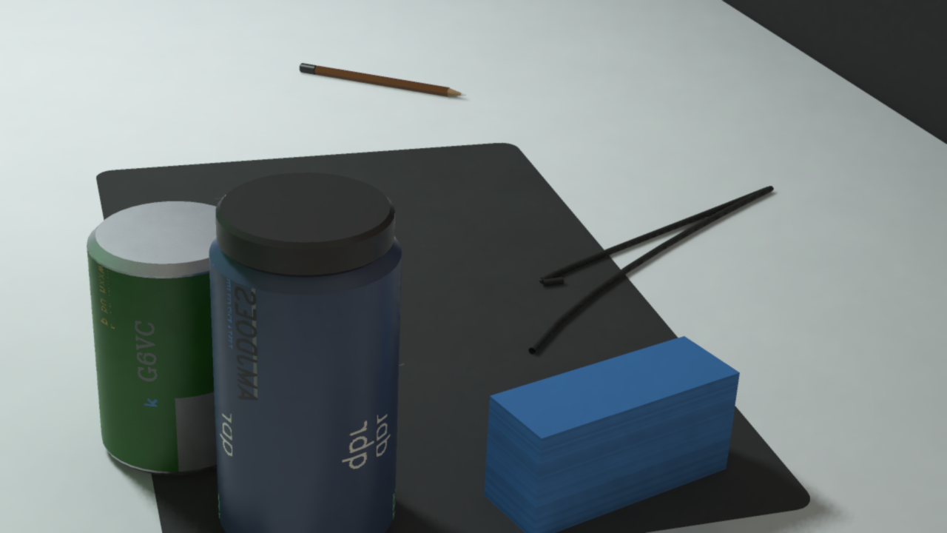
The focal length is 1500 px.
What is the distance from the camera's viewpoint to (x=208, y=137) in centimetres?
107.1

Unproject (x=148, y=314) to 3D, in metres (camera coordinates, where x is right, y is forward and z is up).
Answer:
(-0.142, 0.654, -0.021)

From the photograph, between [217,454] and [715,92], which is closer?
[217,454]

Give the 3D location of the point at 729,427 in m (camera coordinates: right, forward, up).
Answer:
(0.122, 0.710, -0.076)

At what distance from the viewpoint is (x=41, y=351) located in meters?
0.79

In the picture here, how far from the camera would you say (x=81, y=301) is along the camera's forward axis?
844mm

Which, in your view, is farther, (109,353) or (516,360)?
(516,360)

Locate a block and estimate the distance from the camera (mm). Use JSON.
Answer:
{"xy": [608, 434], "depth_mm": 664}

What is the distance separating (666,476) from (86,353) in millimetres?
314

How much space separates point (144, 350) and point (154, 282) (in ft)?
0.12

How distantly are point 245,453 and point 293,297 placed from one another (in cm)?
8.0

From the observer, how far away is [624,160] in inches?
42.05

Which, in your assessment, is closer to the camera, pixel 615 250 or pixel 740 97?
pixel 615 250

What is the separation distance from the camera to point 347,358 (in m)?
0.59

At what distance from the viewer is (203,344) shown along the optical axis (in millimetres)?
666

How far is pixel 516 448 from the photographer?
659 mm

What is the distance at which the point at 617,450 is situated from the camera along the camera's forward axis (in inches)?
26.43

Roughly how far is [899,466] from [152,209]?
1.245 ft
